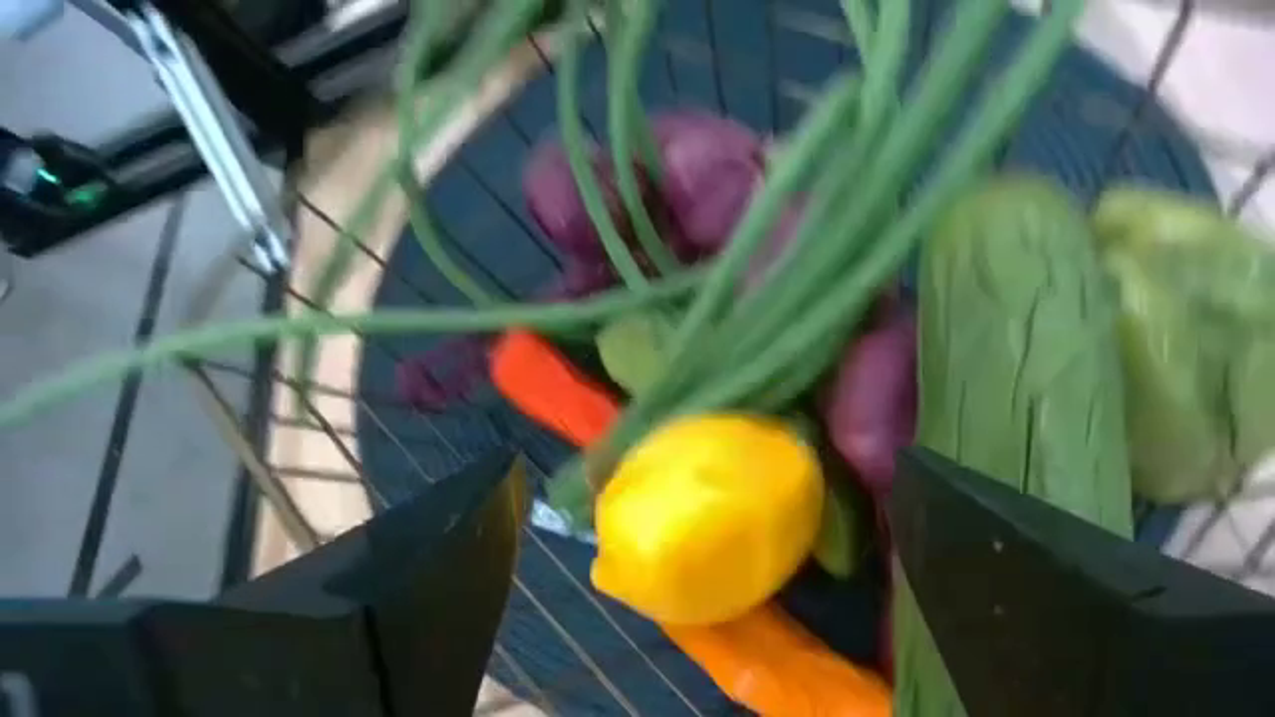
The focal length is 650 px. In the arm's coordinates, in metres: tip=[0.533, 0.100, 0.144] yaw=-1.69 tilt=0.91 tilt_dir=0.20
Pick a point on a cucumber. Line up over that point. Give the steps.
Cucumber: at (1007, 359)
Spot straight below the gripper: (791, 554)
Gap right in the image ≈ 0.052 m
Gap up in the image ≈ 0.021 m
Image right, in the arm's axes = (cos(yaw), sin(yaw)) = (cos(-1.69), sin(-1.69)) = (-0.119, -0.993)
Image up, in the arm's axes = (-sin(yaw), cos(yaw)) = (0.993, -0.119)
Move = gap right × image right + gap up × image up = 0.052 × (-0.119, -0.993) + 0.021 × (0.993, -0.119) = (0.015, -0.054) m
Target = tip + move = (0.533, 0.100) + (0.015, -0.054) = (0.548, 0.046) m
Distance to move = √(0.015² + (-0.054)²) = 0.056 m
Lined up before the move (within 0.02 m)? 0.056 ≥ 0.02, so no
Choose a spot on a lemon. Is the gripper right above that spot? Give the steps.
Lemon: at (708, 516)
Spot straight below the gripper: (791, 554)
Gap right in the image ≈ -0.016 m
Gap up in the image ≈ 0.007 m
Image right, in the arm's axes = (cos(yaw), sin(yaw)) = (cos(-1.69), sin(-1.69)) = (-0.119, -0.993)
Image up, in the arm's axes = (-sin(yaw), cos(yaw)) = (0.993, -0.119)
Move = gap right × image right + gap up × image up = -0.016 × (-0.119, -0.993) + 0.007 × (0.993, -0.119) = (0.009, 0.015) m
Target = tip + move = (0.533, 0.100) + (0.009, 0.015) = (0.542, 0.115) m
Distance to move = √(0.009² + 0.015²) = 0.017 m
Lined up (within 0.02 m)? 0.017 < 0.02, so yes
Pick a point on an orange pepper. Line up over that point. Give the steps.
Orange pepper: at (560, 389)
Spot straight below the gripper: (791, 554)
Gap right in the image ≈ -0.091 m
Gap up in the image ≈ 0.078 m
Image right, in the arm's axes = (cos(yaw), sin(yaw)) = (cos(-1.69), sin(-1.69)) = (-0.119, -0.993)
Image up, in the arm's axes = (-sin(yaw), cos(yaw)) = (0.993, -0.119)
Move = gap right × image right + gap up × image up = -0.091 × (-0.119, -0.993) + 0.078 × (0.993, -0.119) = (0.088, 0.081) m
Target = tip + move = (0.533, 0.100) + (0.088, 0.081) = (0.621, 0.181) m
Distance to move = √(0.088² + 0.081²) = 0.120 m
Lined up before the move (within 0.02 m)? 0.120 ≥ 0.02, so no
